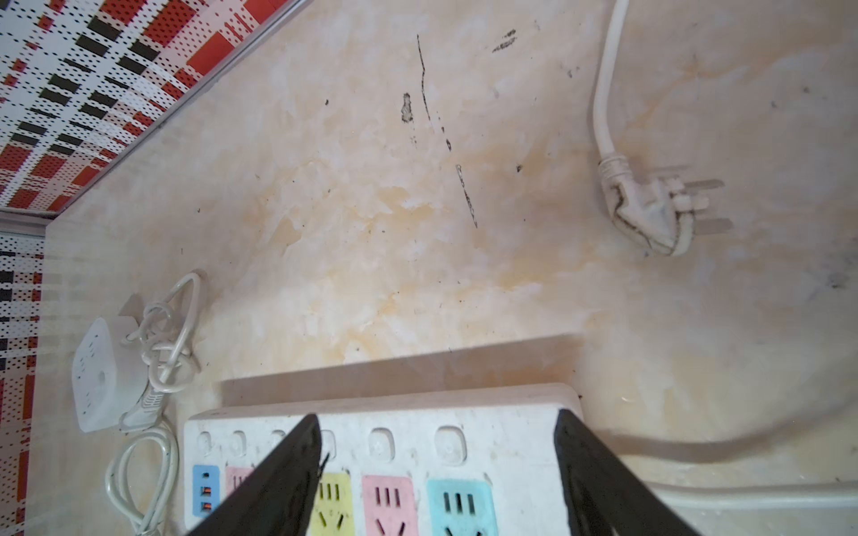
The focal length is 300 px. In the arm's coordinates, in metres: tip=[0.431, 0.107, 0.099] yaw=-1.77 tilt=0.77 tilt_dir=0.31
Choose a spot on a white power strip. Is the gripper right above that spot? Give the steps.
White power strip: at (439, 462)
Spot straight below the gripper: (482, 398)
Offset right in the picture ~ -0.023 m
Offset up in the picture ~ -0.031 m
Picture right, in the arm's axes = (cos(yaw), sin(yaw)) = (cos(-1.77), sin(-1.77)) = (-0.198, -0.980)
Picture up, in the arm's axes = (-sin(yaw), cos(yaw)) = (0.980, -0.198)
Move = offset right * picture right + offset up * picture up = -0.023 * (-0.198, -0.980) + (-0.031) * (0.980, -0.198) = (-0.026, 0.029) m
Target = tip + move = (0.431, 0.107) + (-0.026, 0.029) = (0.405, 0.136) m
Length of the move = sqrt((-0.026)**2 + 0.029**2) = 0.039 m
Lined up (within 0.02 m)? 0.039 >= 0.02, so no
